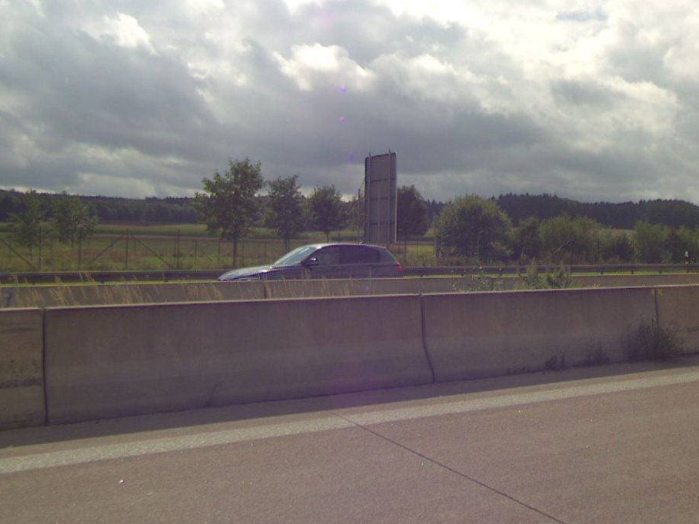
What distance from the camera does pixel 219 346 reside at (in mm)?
6531

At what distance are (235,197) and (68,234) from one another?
11.9 meters

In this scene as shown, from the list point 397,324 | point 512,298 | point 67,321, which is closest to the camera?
point 67,321

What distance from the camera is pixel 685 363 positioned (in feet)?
27.0

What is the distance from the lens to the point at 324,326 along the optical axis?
23.0ft

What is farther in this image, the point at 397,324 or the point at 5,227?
the point at 5,227

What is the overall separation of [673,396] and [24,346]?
17.7ft

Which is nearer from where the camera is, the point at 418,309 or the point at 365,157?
the point at 418,309

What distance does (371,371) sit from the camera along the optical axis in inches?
278

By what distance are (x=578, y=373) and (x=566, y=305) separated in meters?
1.07

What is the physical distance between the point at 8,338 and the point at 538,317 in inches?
210

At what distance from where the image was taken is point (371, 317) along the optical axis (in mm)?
7264

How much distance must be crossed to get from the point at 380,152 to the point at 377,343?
982 inches

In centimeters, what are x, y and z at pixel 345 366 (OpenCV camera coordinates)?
(-3, 92, 699)

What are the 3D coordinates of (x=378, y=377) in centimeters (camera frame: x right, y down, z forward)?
(27, 103, 711)

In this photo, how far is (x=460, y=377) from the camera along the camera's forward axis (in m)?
7.35

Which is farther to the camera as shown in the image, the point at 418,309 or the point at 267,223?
the point at 267,223

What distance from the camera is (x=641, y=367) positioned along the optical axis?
315 inches

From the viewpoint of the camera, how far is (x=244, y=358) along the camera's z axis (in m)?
6.61

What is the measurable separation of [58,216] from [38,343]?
4597 centimetres

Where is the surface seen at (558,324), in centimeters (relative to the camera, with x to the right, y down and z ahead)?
(235, 68, 854)

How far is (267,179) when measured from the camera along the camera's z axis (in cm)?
6219

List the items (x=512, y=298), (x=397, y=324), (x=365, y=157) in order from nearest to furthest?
(x=397, y=324)
(x=512, y=298)
(x=365, y=157)
